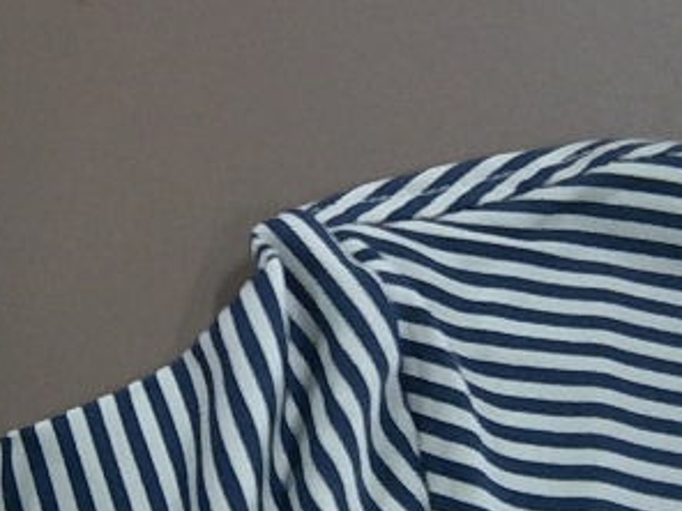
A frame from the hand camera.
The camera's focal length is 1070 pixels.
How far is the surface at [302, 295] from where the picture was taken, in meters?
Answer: 0.205 m
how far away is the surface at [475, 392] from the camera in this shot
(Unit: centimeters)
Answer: 20.5 cm
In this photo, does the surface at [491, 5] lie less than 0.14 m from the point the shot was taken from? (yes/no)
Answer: no
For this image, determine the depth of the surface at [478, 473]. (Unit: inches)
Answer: 7.6 in
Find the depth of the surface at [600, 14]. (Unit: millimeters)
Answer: 255 mm
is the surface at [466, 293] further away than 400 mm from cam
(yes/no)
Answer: no
